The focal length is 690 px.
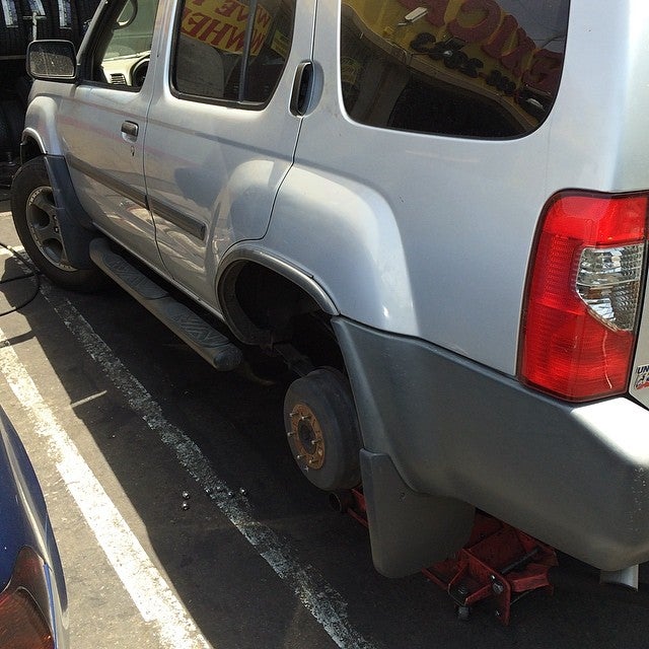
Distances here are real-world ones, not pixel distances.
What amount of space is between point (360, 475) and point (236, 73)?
1443 mm

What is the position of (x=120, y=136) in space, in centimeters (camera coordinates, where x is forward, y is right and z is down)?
(317, -93, -86)

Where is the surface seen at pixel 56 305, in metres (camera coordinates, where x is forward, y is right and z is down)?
(4.72, -1.82, -0.13)

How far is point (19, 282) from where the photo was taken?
507 centimetres

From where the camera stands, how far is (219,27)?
8.47 ft

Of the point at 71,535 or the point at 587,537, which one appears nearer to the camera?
the point at 587,537

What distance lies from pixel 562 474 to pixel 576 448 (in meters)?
0.08

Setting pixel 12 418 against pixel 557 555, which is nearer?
pixel 557 555

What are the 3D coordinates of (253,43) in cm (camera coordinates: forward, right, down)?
(237, -24, -96)

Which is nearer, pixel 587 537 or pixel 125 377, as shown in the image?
pixel 587 537

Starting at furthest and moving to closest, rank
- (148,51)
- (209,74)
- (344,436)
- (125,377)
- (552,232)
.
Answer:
(125,377) > (148,51) > (209,74) > (344,436) > (552,232)

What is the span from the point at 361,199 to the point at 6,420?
1073mm

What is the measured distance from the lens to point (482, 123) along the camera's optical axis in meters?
1.58

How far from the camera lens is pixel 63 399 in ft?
11.9

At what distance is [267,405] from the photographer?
355 cm

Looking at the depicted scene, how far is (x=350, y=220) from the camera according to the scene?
1.82m

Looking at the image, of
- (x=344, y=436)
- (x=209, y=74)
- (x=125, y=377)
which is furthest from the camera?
(x=125, y=377)

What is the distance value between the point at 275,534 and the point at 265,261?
1154 mm

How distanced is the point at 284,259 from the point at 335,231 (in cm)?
26

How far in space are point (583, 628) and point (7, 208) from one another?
21.2 feet

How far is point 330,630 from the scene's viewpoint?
90.2 inches

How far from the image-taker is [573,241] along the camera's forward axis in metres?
1.40

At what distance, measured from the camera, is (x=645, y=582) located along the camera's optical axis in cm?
219
